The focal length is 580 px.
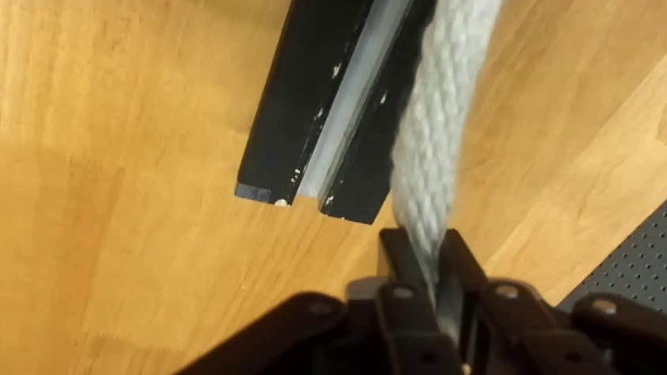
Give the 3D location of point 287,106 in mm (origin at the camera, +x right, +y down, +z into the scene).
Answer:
(-19, -33, 238)

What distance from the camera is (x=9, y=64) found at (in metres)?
0.280

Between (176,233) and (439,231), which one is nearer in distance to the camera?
(439,231)

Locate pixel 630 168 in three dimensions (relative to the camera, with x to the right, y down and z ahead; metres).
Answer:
(0.170, -0.011, 0.338)

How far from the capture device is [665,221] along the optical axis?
0.988 meters

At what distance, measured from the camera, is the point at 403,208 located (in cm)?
16.2

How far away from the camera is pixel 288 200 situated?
0.266 m

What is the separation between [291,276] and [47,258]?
0.153 meters

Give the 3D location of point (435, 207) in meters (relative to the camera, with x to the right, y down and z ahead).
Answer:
(0.027, 0.005, 0.158)

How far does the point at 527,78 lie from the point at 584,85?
3.1 cm

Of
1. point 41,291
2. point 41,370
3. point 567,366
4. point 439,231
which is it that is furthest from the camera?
point 41,370

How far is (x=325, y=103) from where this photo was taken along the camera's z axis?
238 mm

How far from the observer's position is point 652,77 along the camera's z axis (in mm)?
303

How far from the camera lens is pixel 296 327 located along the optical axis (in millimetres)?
112

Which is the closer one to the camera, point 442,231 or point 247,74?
point 442,231

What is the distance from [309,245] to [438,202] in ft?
0.697

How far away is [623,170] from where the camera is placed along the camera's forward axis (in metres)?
0.338

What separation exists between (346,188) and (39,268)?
0.222m

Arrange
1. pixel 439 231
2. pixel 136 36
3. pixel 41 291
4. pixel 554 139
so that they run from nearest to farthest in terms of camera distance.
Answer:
pixel 439 231 → pixel 136 36 → pixel 554 139 → pixel 41 291

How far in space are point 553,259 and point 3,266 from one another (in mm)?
352

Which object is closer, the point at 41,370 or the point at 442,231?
the point at 442,231

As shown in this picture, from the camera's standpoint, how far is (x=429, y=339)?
0.102m

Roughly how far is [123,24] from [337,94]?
112 millimetres
